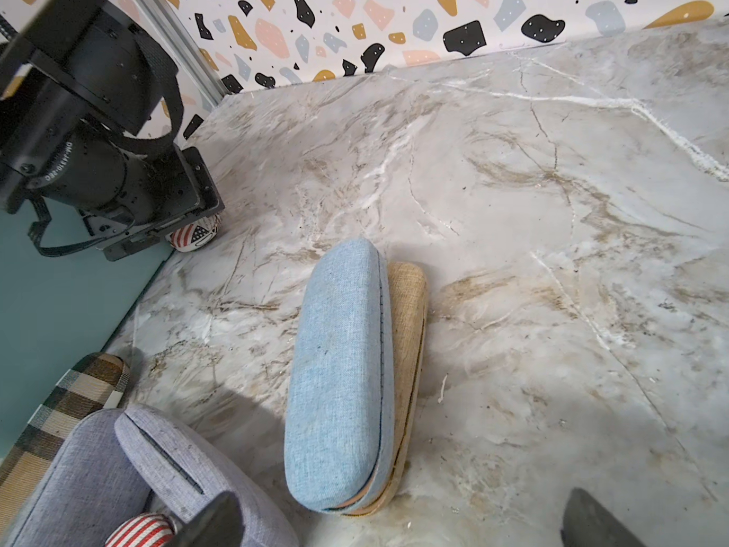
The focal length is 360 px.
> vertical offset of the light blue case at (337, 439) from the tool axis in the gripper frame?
4.2 centimetres down
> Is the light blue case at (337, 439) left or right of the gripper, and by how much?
3.2 centimetres to the left
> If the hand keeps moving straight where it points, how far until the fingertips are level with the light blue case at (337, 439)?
6.3 centimetres
